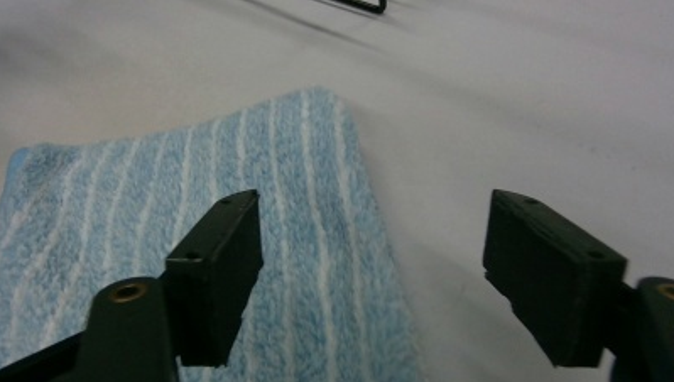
* **more distant: the towel at (x=151, y=217) or the point at (x=504, y=4):** point at (x=504, y=4)
* **the towel at (x=151, y=217) to the point at (x=598, y=49) dist (centimetres):** 21.6
* **foreground pick, the point at (x=220, y=4) vs the point at (x=205, y=301):** point at (x=205, y=301)
* **more distant: the point at (x=566, y=73) or the point at (x=26, y=117):** point at (x=26, y=117)
* **the point at (x=598, y=49) depth (from camera) (centimetres):** 17.3
